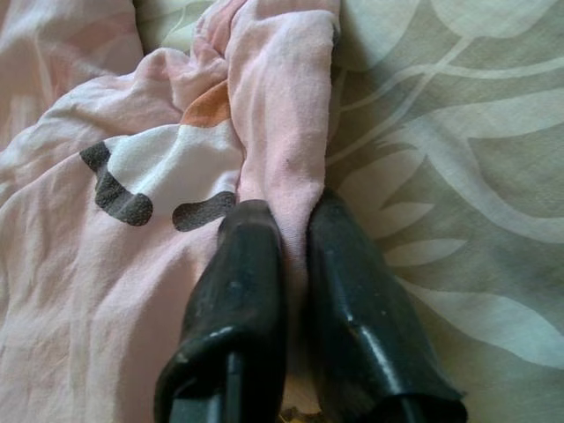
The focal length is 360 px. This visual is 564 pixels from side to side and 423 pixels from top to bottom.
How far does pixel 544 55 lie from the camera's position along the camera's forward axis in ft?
0.268

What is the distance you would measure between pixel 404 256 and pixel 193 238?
59 mm

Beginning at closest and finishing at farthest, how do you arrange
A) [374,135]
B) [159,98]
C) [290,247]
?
1. [290,247]
2. [374,135]
3. [159,98]

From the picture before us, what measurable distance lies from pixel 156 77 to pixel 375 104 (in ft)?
0.267

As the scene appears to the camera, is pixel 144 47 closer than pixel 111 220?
No

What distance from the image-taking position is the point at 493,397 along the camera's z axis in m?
0.085

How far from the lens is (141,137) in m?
0.119

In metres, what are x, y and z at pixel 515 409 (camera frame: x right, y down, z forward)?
(0.056, 0.048, 0.083)

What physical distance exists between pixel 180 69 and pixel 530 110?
4.25 inches

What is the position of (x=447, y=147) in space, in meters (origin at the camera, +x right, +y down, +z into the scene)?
(0.045, -0.016, 0.093)

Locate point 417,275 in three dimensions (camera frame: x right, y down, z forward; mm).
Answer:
(37, 18, 93)

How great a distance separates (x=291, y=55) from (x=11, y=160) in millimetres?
127

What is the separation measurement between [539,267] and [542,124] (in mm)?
33

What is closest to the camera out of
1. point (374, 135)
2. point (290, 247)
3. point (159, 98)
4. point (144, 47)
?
point (290, 247)

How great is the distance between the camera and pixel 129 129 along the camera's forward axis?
0.417ft

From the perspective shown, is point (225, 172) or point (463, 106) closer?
point (463, 106)

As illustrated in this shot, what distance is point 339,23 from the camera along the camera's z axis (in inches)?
4.46

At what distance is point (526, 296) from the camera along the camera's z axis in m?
0.081

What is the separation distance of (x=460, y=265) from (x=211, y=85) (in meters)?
0.093

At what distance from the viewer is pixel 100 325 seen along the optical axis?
0.346 feet

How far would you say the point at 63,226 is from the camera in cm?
12.3

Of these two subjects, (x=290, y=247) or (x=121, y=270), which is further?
(x=121, y=270)

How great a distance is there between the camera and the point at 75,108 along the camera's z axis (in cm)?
14.0
